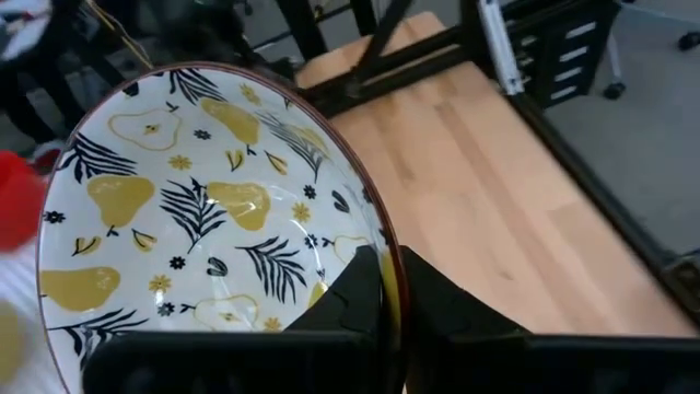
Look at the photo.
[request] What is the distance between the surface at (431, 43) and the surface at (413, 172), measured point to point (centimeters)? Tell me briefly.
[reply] Best guess: 25.3 centimeters.
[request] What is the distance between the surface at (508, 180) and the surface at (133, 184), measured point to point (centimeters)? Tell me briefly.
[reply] Best guess: 42.0 centimeters.
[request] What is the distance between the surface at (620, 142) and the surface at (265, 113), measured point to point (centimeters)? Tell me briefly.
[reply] Best guess: 147.6 centimeters.
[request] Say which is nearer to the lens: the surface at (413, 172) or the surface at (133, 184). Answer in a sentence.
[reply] The surface at (133, 184) is closer to the camera.
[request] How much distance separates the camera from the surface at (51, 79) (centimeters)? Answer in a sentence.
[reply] The camera is 203.7 centimeters from the surface at (51, 79).
